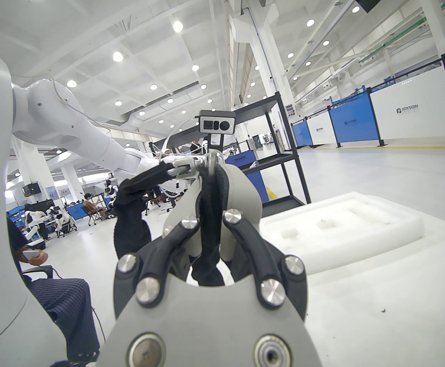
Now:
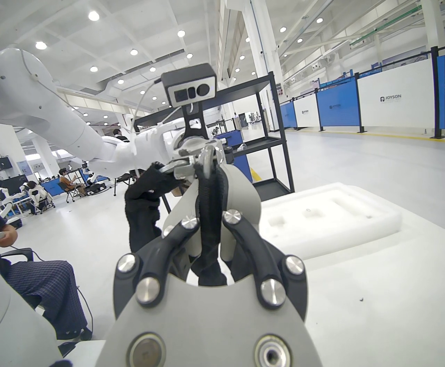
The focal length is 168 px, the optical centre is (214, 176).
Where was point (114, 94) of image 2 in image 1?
[136, 124]
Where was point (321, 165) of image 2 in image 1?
[340, 182]
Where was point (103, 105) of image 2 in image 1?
[125, 134]
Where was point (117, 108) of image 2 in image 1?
[138, 137]
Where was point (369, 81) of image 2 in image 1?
[383, 94]
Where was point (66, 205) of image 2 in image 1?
[88, 228]
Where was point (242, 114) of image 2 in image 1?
[256, 136]
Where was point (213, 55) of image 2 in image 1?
[225, 84]
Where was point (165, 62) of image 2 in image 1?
[182, 93]
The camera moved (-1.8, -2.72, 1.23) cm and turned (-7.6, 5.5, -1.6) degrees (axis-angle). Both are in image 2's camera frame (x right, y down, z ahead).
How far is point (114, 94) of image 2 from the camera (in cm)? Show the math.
Same point in image 1: (136, 124)
Lens distortion: small
Without the rotation = (136, 124) rotated by (7.6, -5.5, 1.6) degrees = (112, 92)
Shift in x = 112 − 114 = -2 px, too small to triangulate
Depth ≈ 577.0 cm
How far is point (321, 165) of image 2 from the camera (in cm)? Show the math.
Same point in image 1: (340, 182)
Lens distortion: too large to triangulate
Depth ≈ 231.8 cm
